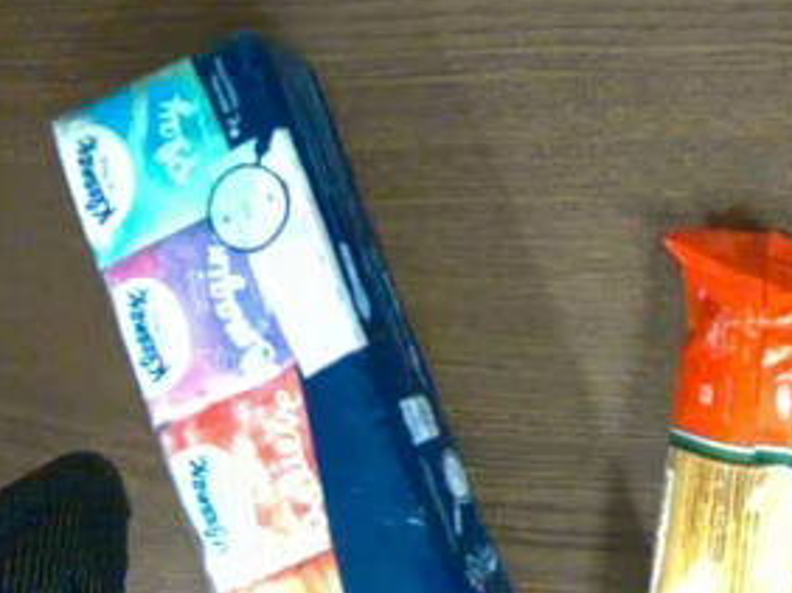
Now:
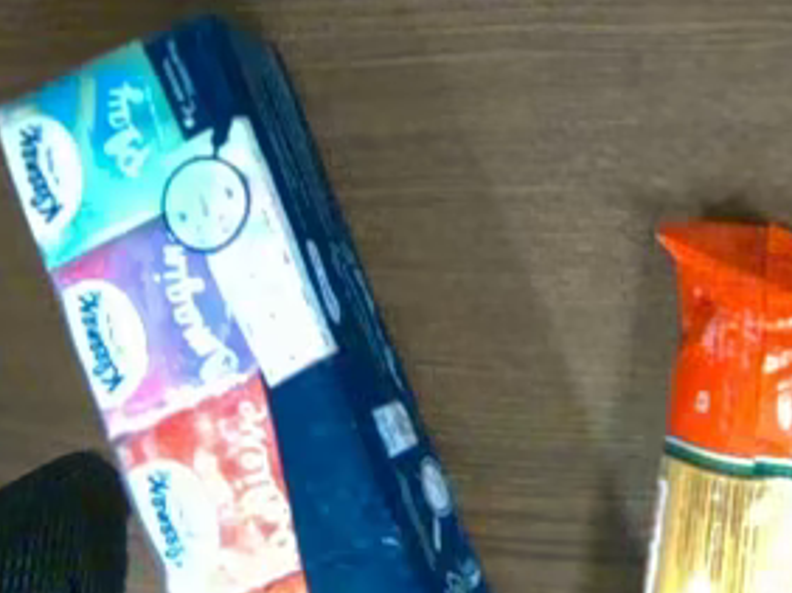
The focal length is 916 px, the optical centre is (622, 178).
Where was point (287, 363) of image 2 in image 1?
[322, 355]
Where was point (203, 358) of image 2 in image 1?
[243, 350]
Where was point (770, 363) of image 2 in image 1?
[770, 358]
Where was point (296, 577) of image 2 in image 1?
[326, 555]
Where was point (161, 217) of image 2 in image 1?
[206, 220]
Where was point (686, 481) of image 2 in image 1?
[691, 469]
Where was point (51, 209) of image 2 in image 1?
[105, 212]
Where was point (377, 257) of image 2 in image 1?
[400, 262]
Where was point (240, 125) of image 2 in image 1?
[280, 135]
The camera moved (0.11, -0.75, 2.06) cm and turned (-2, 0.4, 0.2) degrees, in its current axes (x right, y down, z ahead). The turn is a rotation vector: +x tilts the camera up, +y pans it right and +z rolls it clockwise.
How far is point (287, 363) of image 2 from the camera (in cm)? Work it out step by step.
Match in image 1: (322, 355)
Lens distortion: small
Without the rotation = (322, 355) rotated by (2, -0.4, -0.2) degrees = (317, 323)
Disparity in y = 323 − 363 = -40 px
Pixels from centre = 323 − 178 = 145 px
Depth = (focal length × move down − pixels from centre × move ahead) ÷ disparity = (916 × (-0.75) − 145 × 2.06) ÷ (-40) = (-687 − 298.7) ÷ (-40) = -985.7 ÷ (-40) = 24.6 cm
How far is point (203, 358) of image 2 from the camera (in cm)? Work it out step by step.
Match in image 1: (243, 350)
Lens distortion: small
Without the rotation = (243, 350) rotated by (2, -0.4, -0.2) degrees = (238, 319)
Disparity in y = 319 − 358 = -39 px
Pixels from centre = 319 − 178 = 141 px
Depth = (focal length × move down − pixels from centre × move ahead) ÷ disparity = (916 × (-0.75) − 141 × 2.06) ÷ (-39) = (-687 − 290.46) ÷ (-39) = -977.46 ÷ (-39) = 25.1 cm
